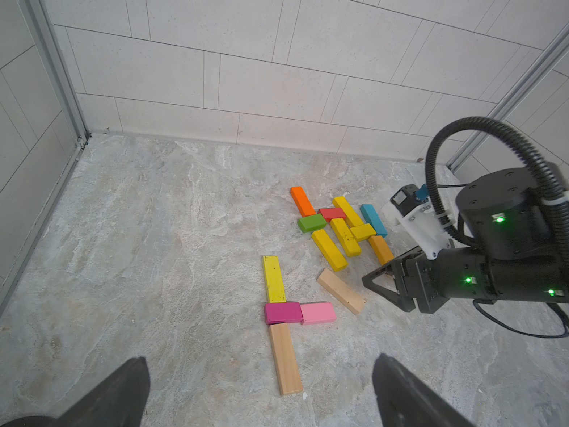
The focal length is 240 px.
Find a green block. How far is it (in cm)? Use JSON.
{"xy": [314, 222], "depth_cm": 51.5}
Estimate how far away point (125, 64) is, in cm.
52.4
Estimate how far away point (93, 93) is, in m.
0.556
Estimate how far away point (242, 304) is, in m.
0.393
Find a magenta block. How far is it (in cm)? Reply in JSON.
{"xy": [280, 313], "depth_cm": 38.9}
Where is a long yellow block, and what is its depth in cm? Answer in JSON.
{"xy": [333, 255], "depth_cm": 47.3}
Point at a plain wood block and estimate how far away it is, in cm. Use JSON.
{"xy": [333, 284], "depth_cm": 43.8}
